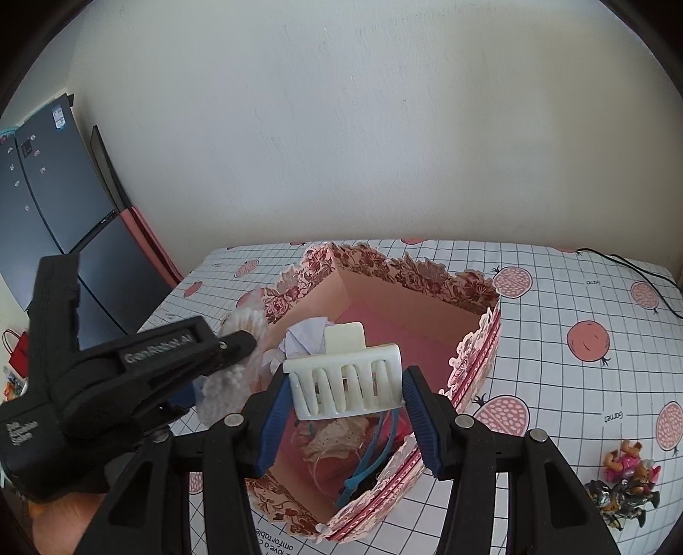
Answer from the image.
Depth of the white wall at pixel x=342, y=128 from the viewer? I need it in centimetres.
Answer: 43.2 centimetres
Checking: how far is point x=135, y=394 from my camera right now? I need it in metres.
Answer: 0.078 metres
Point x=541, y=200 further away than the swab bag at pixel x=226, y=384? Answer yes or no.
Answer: yes
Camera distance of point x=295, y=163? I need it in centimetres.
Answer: 53.9 centimetres
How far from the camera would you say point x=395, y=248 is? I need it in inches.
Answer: 18.8 inches
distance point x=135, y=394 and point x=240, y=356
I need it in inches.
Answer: 3.2 inches
